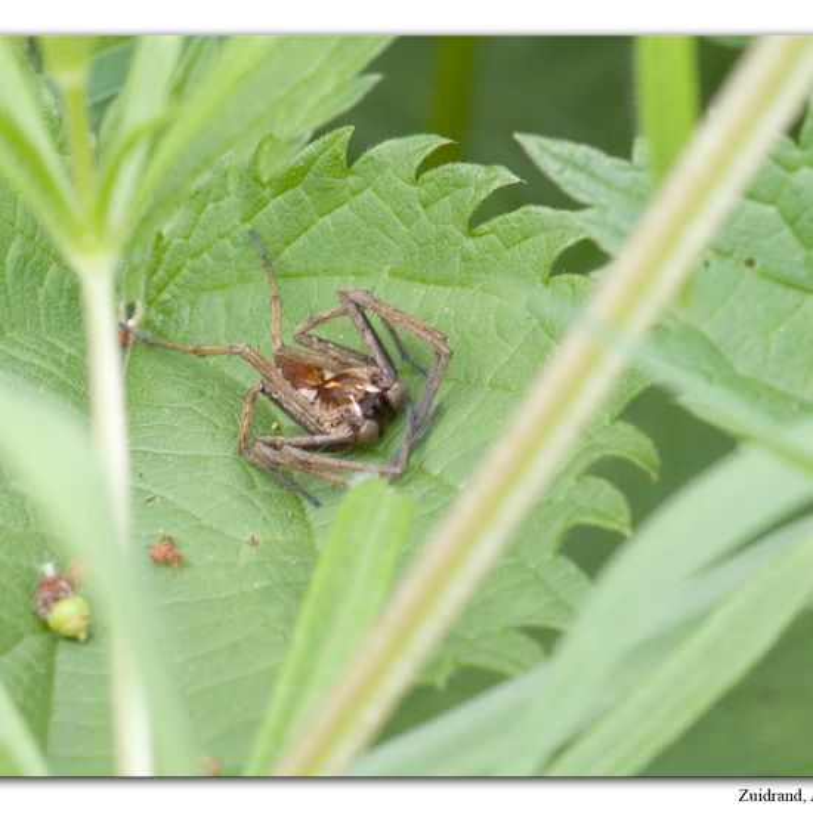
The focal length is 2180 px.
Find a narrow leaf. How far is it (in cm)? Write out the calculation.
Position in the image: (336, 608)
Endpoints: (256, 773), (389, 490)
Apparent span = √((389 - 256)² + (773 - 490)²) = 313 px
Physical span ≈ 1.8 cm
Depth = focal length · physical span / apparent span = 2180 · 1.8 / 313 = 12.5 cm
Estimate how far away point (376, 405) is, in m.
0.179
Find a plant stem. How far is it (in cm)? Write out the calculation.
Position in the image: (118, 500)
Endpoints: (96, 256), (136, 775)
Apparent span = √((136 - 96)² + (775 - 256)²) = 521 px
Physical span ≈ 2.9 cm
Depth = focal length · physical span / apparent span = 2180 · 2.9 / 521 = 12.1 cm
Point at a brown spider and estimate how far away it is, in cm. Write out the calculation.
Position in the image: (330, 388)
Endpoints: (123, 328), (433, 393)
Apparent span = √((433 - 123)² + (393 - 328)²) = 317 px
Physical span ≈ 2.6 cm
Depth = focal length · physical span / apparent span = 2180 · 2.6 / 317 = 17.9 cm
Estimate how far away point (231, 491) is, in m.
0.166
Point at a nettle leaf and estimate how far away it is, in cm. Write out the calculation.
Position in the image: (413, 277)
Endpoints: (200, 188), (586, 583)
Apparent span = √((586 - 200)² + (583 - 188)²) = 552 px
Physical span ≈ 4.4 cm
Depth = focal length · physical span / apparent span = 2180 · 4.4 / 552 = 17.4 cm
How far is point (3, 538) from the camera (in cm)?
15.8
